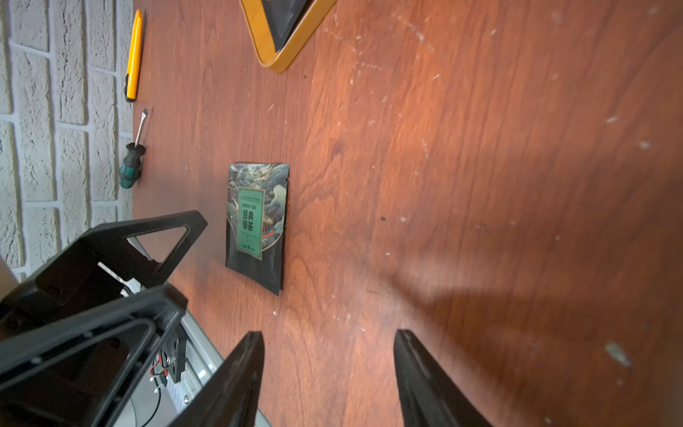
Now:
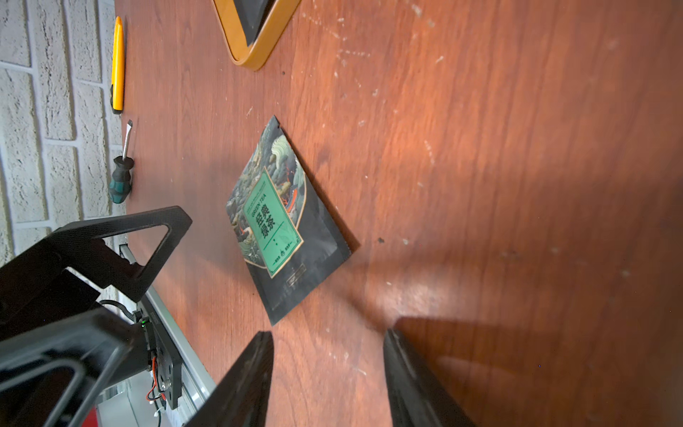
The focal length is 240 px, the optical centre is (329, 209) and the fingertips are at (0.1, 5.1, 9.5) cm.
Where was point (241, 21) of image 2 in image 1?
[270, 30]
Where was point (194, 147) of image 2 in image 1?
[212, 137]
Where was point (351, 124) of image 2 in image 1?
[363, 123]
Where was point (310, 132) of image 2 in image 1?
[326, 128]
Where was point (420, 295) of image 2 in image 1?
[413, 263]
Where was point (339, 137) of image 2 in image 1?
[352, 134]
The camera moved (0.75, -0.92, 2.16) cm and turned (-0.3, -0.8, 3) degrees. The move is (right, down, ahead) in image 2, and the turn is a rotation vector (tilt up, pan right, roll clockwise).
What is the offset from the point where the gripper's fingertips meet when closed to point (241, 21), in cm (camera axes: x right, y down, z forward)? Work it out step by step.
Same point in image 1: (270, 30)
Lens distortion: small
With the camera's turn undone = (270, 30) rotated by (0.3, 0.8, -3) degrees = (264, 32)
Parallax in x = 264 - 241 = 23 px
Pixels from centre = 264 - 329 = -65 px
Depth = (focal length × move right - pixels from centre × move ahead) / parallax = (240 × 0.75 - (-65) × 2.16) / 23 = (180 - (-140.4)) / 23 = 320.4 / 23 = 13.9 cm
Right of the camera ≈ -5.1 cm
Down from the camera ≈ -10.2 cm
Offset = (right, down, depth) - fingertips = (-5.1, -10.2, 13.9) - (0.1, 5.1, 9.5) = (-5.2, -15.3, 4.4) cm
Would closing now pinch that exact spot? no
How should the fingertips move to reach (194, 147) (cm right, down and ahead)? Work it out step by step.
Same point in image 1: (212, 137)
Lens distortion: small, but non-square pixels can throw off triangulation
Depth by eye ≈ 21.8 cm
Right of the camera ≈ -12.3 cm
Down from the camera ≈ -5.2 cm
Offset = (right, down, depth) - fingertips = (-12.3, -5.2, 21.8) - (0.1, 5.1, 9.5) = (-12.4, -10.3, 12.3) cm
Would closing now pinch that exact spot? no
